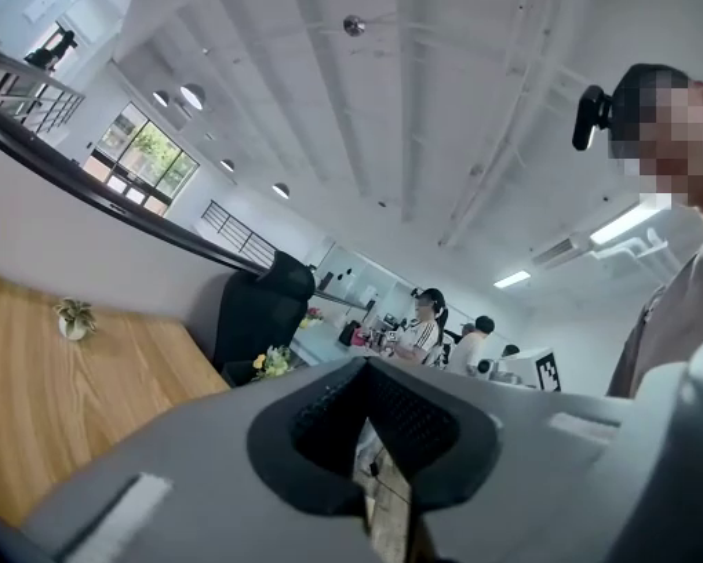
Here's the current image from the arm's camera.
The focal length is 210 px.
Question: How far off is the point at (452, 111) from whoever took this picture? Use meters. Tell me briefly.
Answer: The camera is 1.92 m from the point at (452, 111).

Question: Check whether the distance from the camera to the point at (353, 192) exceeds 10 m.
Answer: no

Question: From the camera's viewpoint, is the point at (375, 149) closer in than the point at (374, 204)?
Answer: yes

